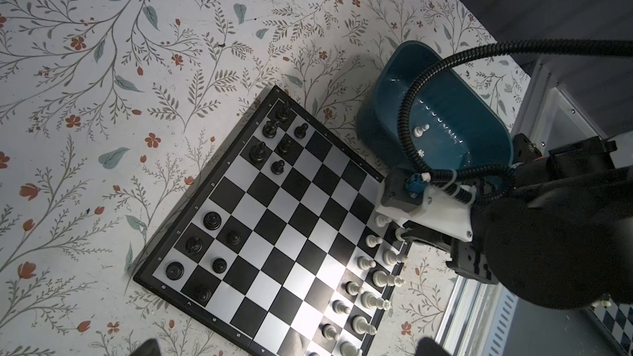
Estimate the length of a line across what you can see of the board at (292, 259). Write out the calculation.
Real size ≈ 27.8 cm
Opposite edges: (237, 345), (360, 157)
Apparent size = √((360 − 237)² + (345 − 157)²) = 225 px
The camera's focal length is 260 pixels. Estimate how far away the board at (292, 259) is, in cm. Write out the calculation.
Depth = focal length × real size ÷ apparent size = 260 × 27.8 ÷ 225 = 32.1 cm
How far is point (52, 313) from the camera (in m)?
0.254
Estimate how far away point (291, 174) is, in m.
0.338
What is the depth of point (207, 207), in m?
0.299
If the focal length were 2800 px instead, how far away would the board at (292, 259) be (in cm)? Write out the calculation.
Depth = focal length × real size ÷ apparent size = 2800 × 27.8 ÷ 225 = 346.0 cm
